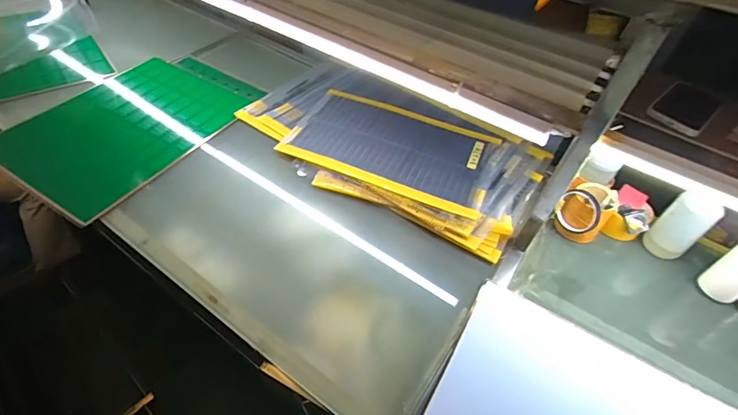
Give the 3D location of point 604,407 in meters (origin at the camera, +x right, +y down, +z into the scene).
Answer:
(0.495, 0.425, 0.987)

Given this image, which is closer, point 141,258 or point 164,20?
point 141,258

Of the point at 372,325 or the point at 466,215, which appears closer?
the point at 372,325

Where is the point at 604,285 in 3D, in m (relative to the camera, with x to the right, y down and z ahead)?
(0.573, 0.190, 1.136)

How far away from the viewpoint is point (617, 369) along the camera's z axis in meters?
0.936

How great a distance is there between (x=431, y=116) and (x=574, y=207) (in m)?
0.428

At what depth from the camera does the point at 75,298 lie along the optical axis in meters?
1.175

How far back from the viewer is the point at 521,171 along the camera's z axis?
3.571 ft

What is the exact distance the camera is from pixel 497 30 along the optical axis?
1.054m

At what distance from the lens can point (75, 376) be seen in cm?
99.9

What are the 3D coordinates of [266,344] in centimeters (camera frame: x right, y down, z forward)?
(-17.2, 22.7, 70.4)

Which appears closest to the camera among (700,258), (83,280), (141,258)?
(141,258)

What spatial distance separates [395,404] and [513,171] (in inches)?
25.06

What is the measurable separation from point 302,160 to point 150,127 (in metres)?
0.577

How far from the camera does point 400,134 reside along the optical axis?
109.3 cm

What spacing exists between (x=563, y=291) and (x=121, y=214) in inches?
35.78

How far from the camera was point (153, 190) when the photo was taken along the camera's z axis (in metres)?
0.878

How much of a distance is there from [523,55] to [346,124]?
444 millimetres

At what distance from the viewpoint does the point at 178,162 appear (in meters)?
0.937

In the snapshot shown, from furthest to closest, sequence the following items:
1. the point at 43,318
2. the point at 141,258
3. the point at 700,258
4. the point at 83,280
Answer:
the point at 83,280 → the point at 43,318 → the point at 700,258 → the point at 141,258

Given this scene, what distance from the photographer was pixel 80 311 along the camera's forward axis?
44.86 inches

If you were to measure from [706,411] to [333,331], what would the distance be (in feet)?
2.263
